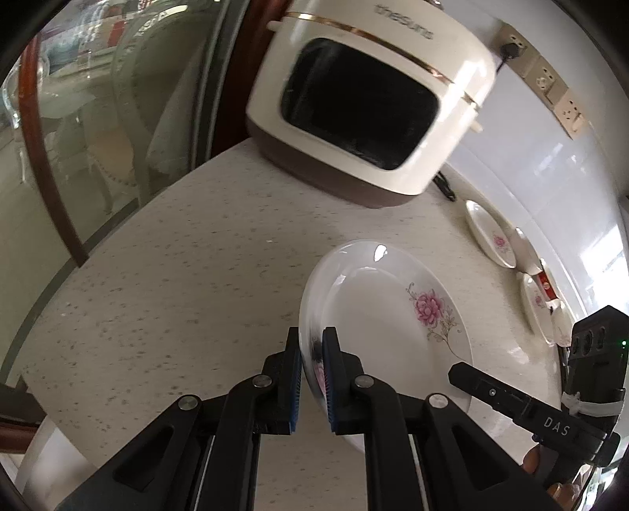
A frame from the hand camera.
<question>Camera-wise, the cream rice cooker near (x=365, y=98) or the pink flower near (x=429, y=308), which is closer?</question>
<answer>The cream rice cooker</answer>
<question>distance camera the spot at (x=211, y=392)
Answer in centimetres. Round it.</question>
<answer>Approx. 10 cm</answer>
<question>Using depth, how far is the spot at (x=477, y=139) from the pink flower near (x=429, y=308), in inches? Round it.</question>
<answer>Approx. 14 in</answer>
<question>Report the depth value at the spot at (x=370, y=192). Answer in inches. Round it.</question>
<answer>Approx. 8 in</answer>
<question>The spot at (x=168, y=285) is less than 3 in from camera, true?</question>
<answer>No</answer>
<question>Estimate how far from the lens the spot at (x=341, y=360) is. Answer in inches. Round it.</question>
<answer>Approx. 4 in</answer>
